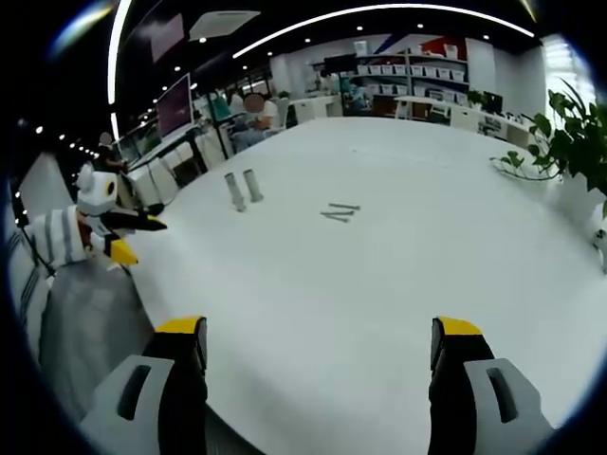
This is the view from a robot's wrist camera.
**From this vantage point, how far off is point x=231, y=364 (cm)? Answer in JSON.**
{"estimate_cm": 15.5}

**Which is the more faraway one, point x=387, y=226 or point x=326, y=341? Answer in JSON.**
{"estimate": "point x=387, y=226"}

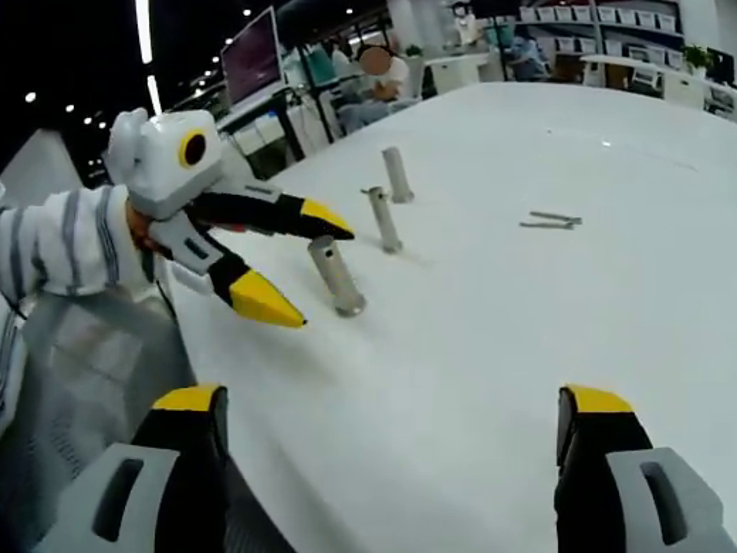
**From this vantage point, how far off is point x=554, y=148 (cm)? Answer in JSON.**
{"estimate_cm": 34.9}

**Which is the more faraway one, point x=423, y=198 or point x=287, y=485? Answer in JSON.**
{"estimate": "point x=423, y=198"}

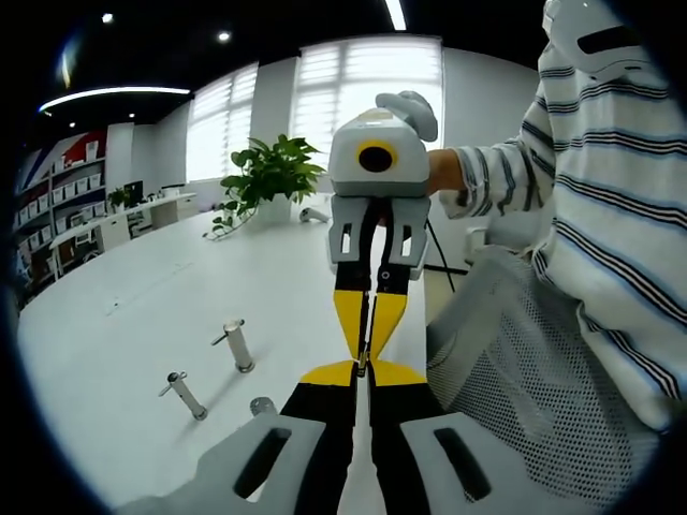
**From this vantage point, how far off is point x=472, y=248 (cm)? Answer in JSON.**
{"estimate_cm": 177.8}

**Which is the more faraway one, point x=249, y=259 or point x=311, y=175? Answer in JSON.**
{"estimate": "point x=311, y=175"}

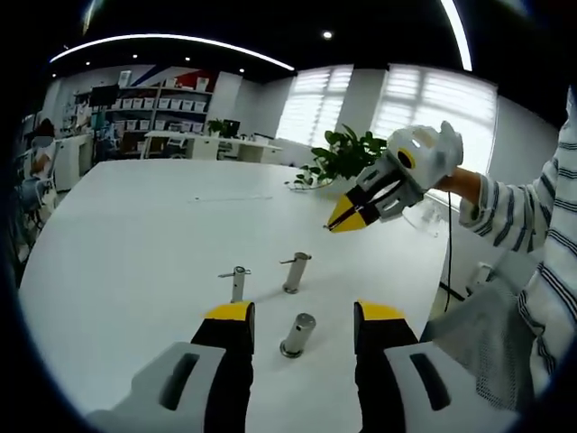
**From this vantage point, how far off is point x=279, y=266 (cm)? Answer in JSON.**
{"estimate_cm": 32.7}

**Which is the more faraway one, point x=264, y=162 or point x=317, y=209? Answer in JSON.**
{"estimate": "point x=264, y=162"}

